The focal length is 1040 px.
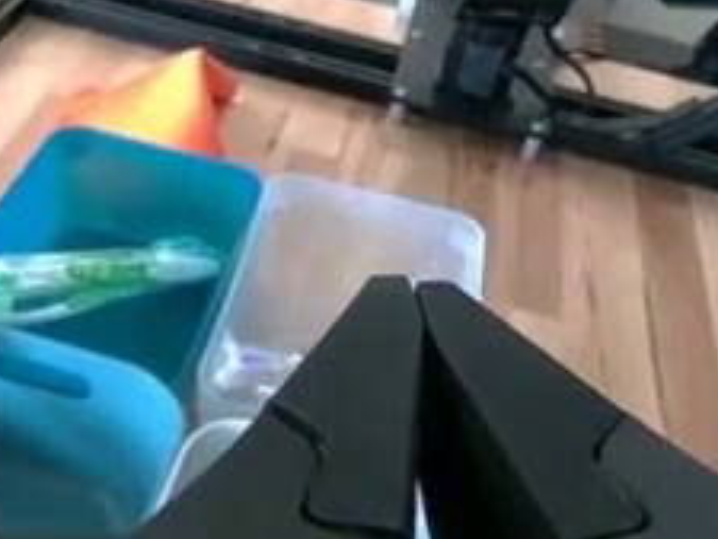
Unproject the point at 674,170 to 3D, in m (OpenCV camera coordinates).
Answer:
(0.244, -0.078, 0.805)

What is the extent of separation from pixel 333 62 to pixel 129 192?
0.27 metres

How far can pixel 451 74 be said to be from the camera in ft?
2.61

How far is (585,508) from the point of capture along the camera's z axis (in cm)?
6.4

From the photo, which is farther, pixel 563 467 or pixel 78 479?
pixel 78 479

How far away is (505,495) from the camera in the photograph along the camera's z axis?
7.3 centimetres

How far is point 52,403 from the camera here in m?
0.46

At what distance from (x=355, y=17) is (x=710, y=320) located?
41.2 cm

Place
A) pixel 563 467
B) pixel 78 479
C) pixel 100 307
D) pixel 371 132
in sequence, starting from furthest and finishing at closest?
pixel 371 132 → pixel 100 307 → pixel 78 479 → pixel 563 467

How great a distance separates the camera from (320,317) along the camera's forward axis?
60.6cm

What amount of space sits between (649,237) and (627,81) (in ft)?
0.69

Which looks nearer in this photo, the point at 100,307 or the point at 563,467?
the point at 563,467

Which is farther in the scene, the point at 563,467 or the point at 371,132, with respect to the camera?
the point at 371,132

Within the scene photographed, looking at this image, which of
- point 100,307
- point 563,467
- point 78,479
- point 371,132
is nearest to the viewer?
point 563,467

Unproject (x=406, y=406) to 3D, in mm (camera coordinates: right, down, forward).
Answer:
(3, 10, 78)

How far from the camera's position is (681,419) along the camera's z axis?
60.5 centimetres

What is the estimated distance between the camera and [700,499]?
0.07m

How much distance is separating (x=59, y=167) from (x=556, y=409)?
1.814 ft

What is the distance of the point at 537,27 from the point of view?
31.04 inches

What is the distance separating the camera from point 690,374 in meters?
0.64

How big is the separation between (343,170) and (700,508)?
2.210 ft

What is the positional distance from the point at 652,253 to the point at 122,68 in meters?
0.41

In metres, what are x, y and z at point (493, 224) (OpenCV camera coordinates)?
(0.091, -0.032, 0.715)
